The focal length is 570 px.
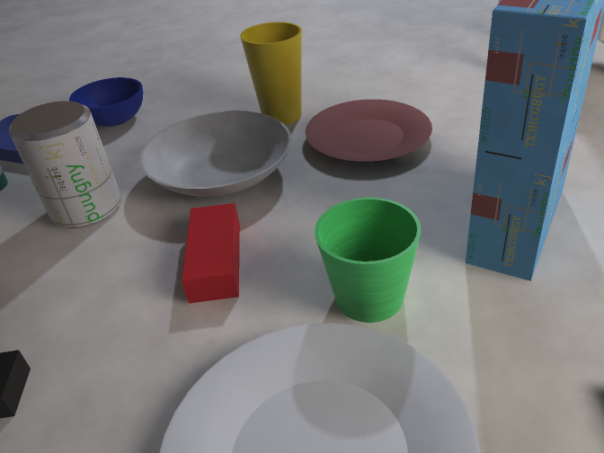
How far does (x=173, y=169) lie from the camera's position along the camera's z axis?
2.143 feet

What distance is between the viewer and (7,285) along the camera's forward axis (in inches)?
21.17

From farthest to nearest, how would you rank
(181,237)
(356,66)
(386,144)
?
(356,66), (386,144), (181,237)

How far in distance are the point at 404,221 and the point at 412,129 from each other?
0.255 meters

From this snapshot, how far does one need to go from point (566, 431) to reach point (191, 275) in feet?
1.004

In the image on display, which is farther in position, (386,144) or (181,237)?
(386,144)

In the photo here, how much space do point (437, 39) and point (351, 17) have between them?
192 mm

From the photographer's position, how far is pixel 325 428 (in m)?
0.382

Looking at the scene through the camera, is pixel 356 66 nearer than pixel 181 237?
No

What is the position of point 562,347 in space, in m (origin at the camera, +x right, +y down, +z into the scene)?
(0.196, 0.091, 0.416)

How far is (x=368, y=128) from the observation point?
0.696 m

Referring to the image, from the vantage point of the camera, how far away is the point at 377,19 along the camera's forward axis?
1.013 meters

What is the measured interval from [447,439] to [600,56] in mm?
692

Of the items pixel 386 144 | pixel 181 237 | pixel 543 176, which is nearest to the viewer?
pixel 543 176

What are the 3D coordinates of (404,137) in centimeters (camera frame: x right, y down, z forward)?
(12.2, -10.6, 67.0)

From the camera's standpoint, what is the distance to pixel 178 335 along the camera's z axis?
1.532ft

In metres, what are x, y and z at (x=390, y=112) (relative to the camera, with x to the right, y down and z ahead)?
(0.112, -0.144, 0.711)

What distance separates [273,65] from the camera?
674 mm

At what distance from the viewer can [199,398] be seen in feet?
1.307

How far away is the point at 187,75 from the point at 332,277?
1.849 ft

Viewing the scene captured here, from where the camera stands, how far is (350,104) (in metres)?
0.730

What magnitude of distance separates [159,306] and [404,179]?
28.7 cm
